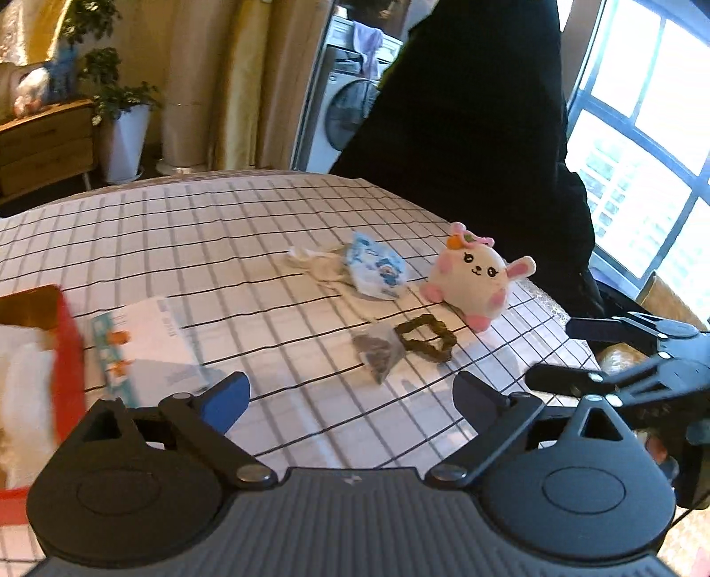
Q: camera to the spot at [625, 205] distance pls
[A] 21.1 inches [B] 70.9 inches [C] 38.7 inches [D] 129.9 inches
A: B
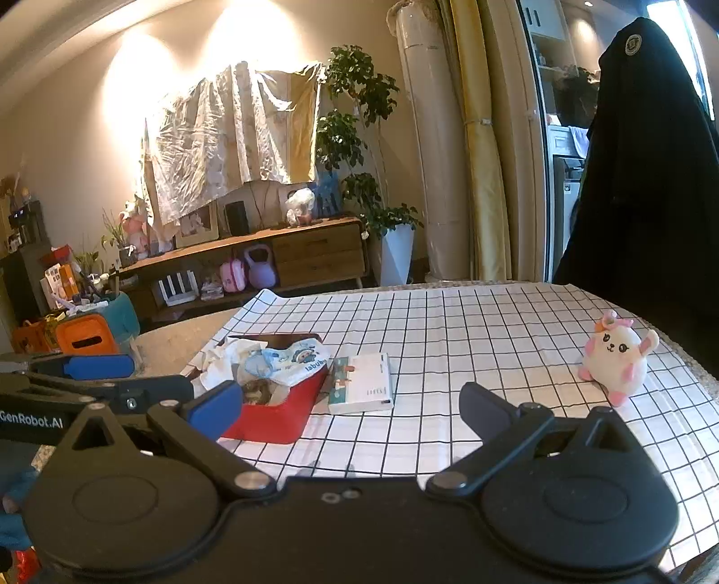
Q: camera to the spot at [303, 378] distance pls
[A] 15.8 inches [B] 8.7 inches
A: A
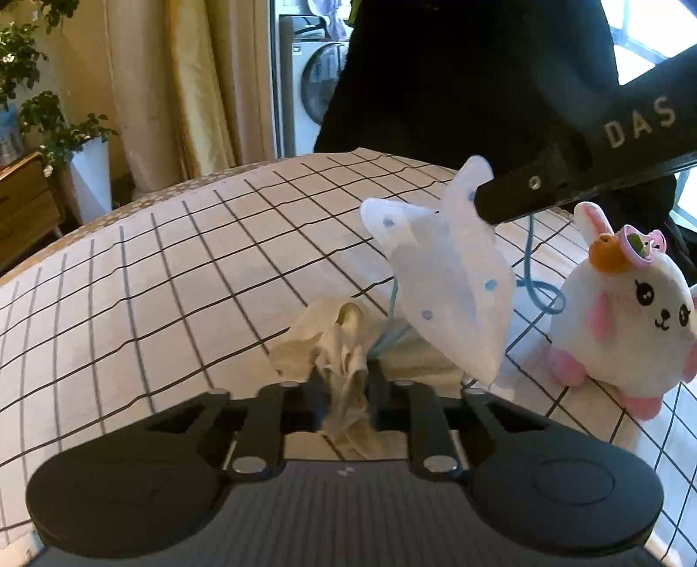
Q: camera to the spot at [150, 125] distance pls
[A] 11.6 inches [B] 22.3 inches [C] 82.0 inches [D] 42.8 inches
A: D
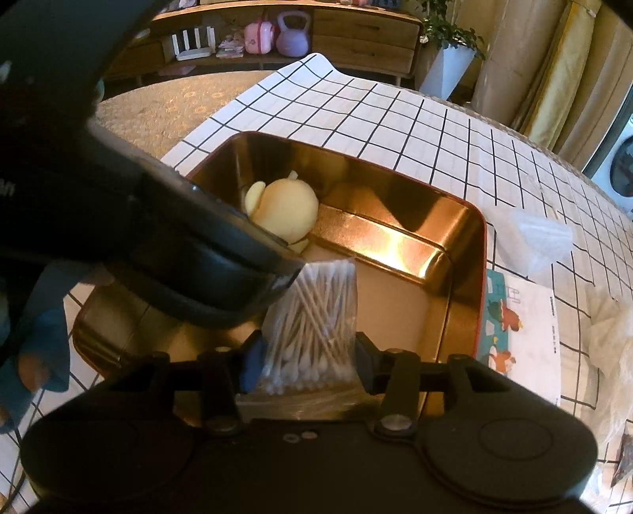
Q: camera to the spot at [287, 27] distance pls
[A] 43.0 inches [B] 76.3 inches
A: A
